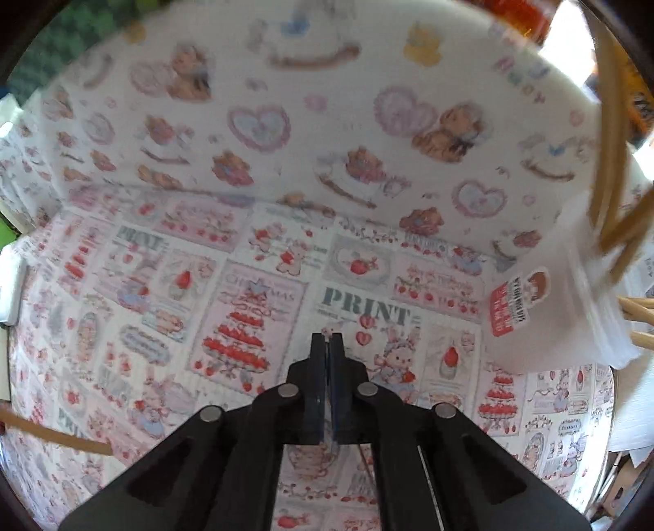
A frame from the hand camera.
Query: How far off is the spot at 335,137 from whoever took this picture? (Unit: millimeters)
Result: Looks like 104 millimeters.
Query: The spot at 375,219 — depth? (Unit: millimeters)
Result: I'd say 156 millimeters.
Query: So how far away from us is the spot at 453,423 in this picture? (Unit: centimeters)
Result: Looks like 6.0 centimeters.
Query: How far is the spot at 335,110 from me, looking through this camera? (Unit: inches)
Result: Estimated at 3.6 inches.
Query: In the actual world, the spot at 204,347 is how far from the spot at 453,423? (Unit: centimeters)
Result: About 12.6 centimeters apart.
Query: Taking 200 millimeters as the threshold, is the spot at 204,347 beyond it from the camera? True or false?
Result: False
